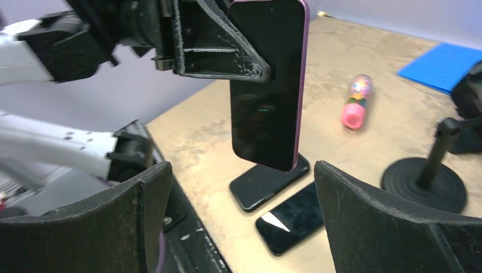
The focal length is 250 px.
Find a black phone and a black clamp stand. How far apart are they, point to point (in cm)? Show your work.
Black phone: at (291, 221), depth ≈ 40.0 cm
Black clamp stand: at (419, 179), depth ≈ 36.9 cm
Gap in the image plane ≈ 20.1 cm
Depth gap = 40.0 − 36.9 = 3.1 cm
Total distance = √(gap in the image plane² + depth gap²) = √(20.1² + 3.1²) = 20.3 cm
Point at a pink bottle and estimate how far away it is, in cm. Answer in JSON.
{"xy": [362, 82], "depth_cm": 51.4}
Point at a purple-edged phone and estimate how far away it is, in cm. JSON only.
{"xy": [271, 21], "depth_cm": 18.3}
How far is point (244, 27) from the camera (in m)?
0.199
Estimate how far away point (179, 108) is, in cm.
71.6
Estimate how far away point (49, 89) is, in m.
0.564
